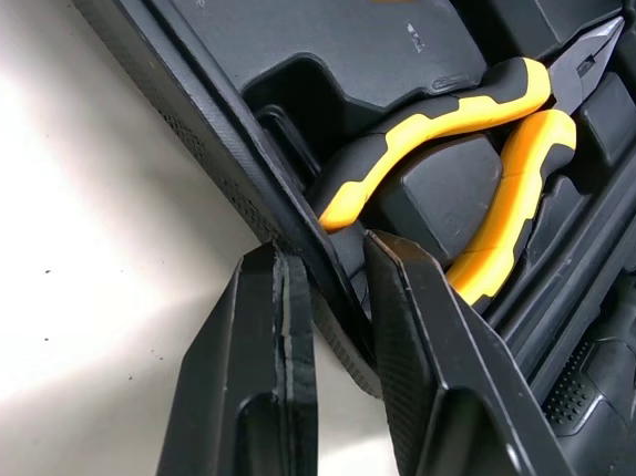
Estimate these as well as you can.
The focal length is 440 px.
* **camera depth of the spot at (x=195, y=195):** 0.106 m.
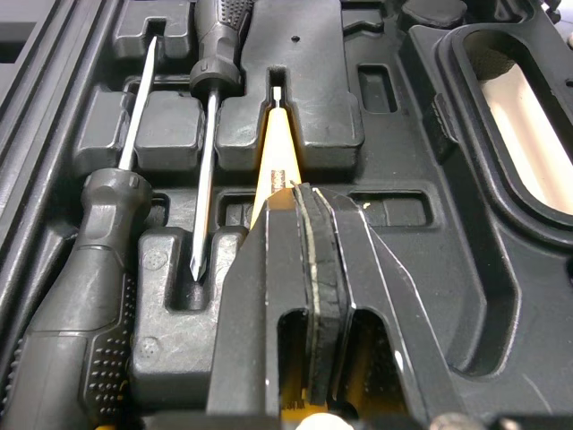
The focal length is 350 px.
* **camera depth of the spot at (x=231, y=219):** 0.128 m.
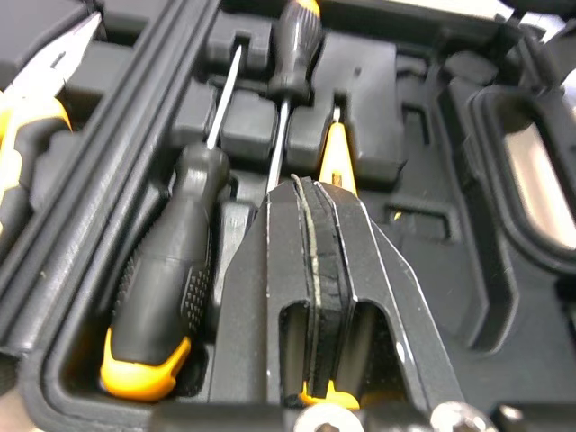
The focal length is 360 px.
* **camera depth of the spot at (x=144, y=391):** 0.091 m.
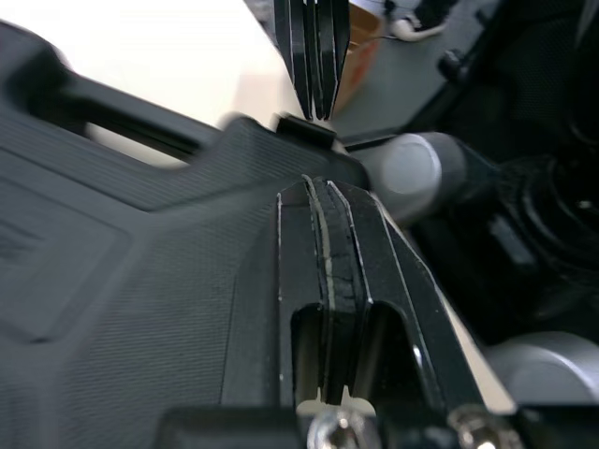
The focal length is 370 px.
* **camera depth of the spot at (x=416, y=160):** 0.396 m.
